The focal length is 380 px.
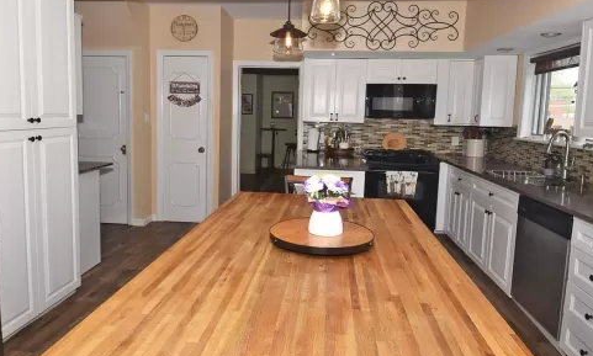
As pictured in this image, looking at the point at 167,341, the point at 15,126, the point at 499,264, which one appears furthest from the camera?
the point at 499,264

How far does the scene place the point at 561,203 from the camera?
7.62 feet

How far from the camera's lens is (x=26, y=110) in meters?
2.15

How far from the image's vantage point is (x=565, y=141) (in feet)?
10.4

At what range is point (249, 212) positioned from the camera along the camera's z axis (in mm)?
2214

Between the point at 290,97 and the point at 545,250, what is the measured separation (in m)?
6.57

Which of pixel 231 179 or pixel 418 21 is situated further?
pixel 231 179

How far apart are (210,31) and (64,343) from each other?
4.00 metres

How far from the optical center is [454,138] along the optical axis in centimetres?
467

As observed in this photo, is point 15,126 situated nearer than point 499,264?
Yes

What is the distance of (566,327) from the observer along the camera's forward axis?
236cm

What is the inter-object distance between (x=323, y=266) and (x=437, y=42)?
3314mm

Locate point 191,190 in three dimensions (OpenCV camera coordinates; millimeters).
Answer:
(-1306, 136, 4711)

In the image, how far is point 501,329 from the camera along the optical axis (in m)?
1.13

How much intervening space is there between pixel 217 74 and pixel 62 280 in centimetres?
271

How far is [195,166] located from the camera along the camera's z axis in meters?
4.65

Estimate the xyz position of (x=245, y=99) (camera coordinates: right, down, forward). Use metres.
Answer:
(-1.05, -1.64, 7.70)

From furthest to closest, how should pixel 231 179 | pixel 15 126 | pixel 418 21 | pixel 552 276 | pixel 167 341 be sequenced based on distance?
pixel 231 179 > pixel 418 21 > pixel 552 276 > pixel 15 126 > pixel 167 341

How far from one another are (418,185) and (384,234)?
2.44 m

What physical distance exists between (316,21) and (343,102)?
2.80m

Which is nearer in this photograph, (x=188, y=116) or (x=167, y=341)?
(x=167, y=341)

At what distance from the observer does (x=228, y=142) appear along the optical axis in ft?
16.4

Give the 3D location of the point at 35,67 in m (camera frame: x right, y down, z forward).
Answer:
(-1.58, -0.67, 2.19)
